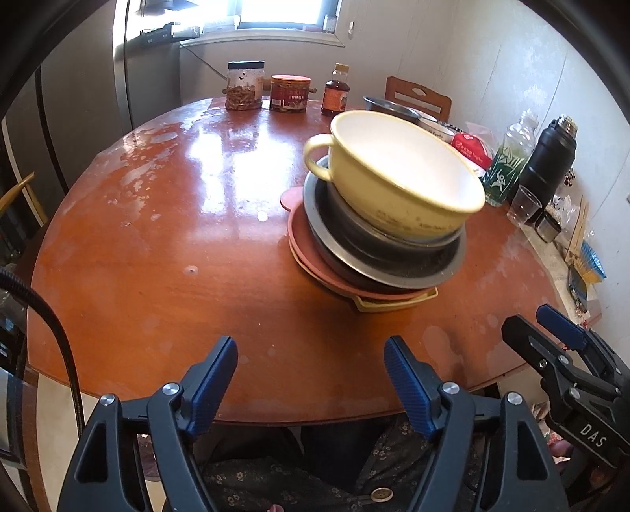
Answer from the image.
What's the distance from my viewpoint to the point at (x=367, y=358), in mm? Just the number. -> 173
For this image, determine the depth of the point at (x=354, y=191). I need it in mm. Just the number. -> 131
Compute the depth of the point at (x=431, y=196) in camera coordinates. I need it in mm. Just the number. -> 104
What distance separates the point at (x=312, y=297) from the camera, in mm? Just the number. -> 198
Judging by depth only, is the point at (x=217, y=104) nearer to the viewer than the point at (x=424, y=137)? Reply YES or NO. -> NO.
